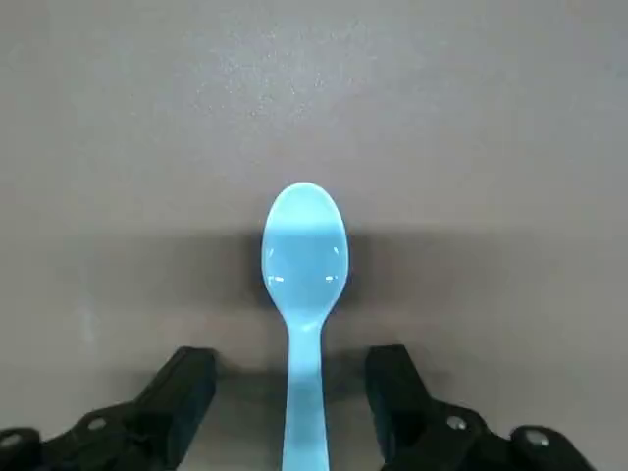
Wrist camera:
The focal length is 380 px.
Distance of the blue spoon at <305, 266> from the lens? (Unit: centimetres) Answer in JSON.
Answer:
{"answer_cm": 13.8}
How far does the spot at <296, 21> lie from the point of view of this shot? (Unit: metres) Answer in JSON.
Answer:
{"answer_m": 0.132}
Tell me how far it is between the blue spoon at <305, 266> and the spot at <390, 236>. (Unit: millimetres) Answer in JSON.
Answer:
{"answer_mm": 34}
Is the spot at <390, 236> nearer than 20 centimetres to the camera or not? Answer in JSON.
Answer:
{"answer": true}
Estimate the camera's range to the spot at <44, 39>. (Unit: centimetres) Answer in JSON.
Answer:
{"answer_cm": 13.3}
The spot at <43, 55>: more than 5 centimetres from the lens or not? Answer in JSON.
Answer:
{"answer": true}
